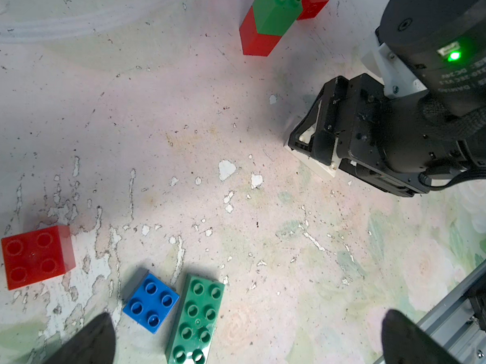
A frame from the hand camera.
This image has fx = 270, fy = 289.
Edge to edge, how wide is the blue square brick @ (152,301)?
Answer: 32 mm
In three-dimensional space, how far apart are the green oblong brick @ (276,3) and the blue square brick @ (152,301)?
Answer: 265 mm
